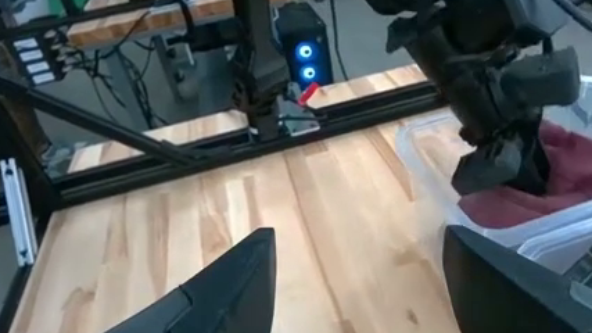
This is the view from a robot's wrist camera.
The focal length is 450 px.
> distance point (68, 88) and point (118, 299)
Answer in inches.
61.5
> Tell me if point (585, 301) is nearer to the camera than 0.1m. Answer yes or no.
yes
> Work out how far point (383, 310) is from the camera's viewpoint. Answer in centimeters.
47.0
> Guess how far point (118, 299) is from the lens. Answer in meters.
0.556
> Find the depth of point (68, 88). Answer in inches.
73.8
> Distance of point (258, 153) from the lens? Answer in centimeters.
74.9
